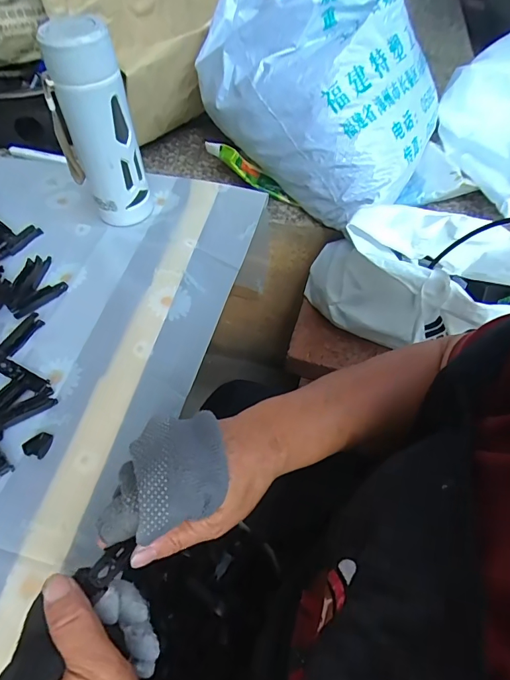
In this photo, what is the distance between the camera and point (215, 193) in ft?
1.923

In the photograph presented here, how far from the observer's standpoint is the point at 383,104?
1.920 ft

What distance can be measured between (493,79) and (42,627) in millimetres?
923

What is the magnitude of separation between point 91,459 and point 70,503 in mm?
39

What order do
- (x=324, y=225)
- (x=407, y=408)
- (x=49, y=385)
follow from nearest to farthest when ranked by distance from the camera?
(x=407, y=408), (x=49, y=385), (x=324, y=225)

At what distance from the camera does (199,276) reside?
1.671 feet

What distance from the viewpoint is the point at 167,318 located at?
46.2 cm

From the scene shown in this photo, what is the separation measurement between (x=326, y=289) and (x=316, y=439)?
1.097 feet

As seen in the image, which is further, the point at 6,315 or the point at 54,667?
the point at 6,315

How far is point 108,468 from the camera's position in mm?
370

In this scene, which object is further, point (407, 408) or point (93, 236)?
point (93, 236)

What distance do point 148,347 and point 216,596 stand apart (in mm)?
315

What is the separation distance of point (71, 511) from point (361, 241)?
38.4 cm

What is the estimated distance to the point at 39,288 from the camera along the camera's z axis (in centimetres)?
48.6

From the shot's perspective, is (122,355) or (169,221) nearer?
(122,355)

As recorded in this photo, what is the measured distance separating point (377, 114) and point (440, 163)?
0.567ft

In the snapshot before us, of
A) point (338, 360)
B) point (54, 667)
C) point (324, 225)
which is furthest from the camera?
point (324, 225)

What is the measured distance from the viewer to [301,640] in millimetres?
277

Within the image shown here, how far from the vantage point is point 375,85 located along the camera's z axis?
576 mm

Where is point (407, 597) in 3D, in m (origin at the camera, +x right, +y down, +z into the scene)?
(0.074, 0.126, 0.206)

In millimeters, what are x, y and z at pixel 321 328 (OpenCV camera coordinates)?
(101, -18, 641)

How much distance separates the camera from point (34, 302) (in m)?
0.471

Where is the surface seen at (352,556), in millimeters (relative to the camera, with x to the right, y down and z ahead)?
(58, 128, 250)
